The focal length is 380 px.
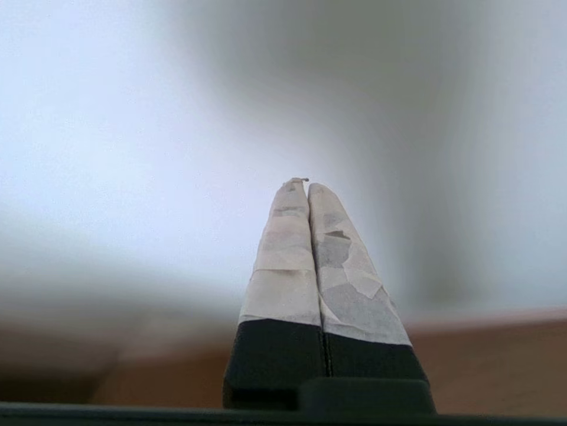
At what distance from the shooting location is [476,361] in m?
0.760

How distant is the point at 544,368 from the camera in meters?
0.719

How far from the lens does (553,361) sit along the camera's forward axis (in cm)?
71.8

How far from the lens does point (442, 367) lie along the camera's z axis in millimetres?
775

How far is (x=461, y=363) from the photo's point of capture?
2.515 feet

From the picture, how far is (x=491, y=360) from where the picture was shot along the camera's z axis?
75.1 centimetres

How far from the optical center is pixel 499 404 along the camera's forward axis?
2.359ft
